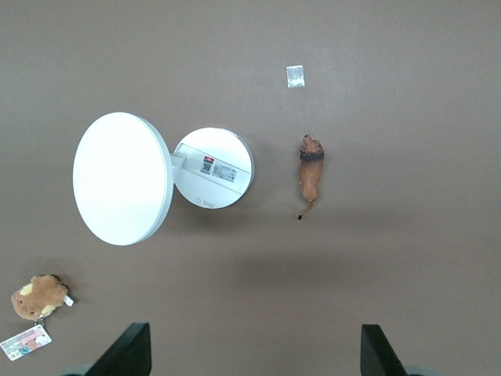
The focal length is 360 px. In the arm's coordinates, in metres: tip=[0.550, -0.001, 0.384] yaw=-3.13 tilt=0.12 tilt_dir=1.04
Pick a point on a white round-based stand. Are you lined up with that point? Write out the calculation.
White round-based stand: pixel (125, 175)
Where the gripper would land: (288, 189)
Offset right in the picture ~ -0.133 m
Offset up in the picture ~ 0.056 m
Picture right, in the arm's axes = (cos(yaw), sin(yaw)) = (cos(-3.13), sin(-3.13)) = (-1.000, -0.012)
Picture up, in the arm's axes = (-sin(yaw), cos(yaw)) = (0.012, -1.000)
Move = offset right * picture right + offset up * picture up = -0.133 * (-1.000, -0.012) + 0.056 * (0.012, -1.000) = (0.134, -0.054) m
Target = tip + move = (0.550, -0.001) + (0.134, -0.054) = (0.684, -0.055) m
Length of the move = sqrt(0.134**2 + (-0.054)**2) = 0.144 m
Lined up (within 0.02 m)? 0.144 >= 0.02, so no
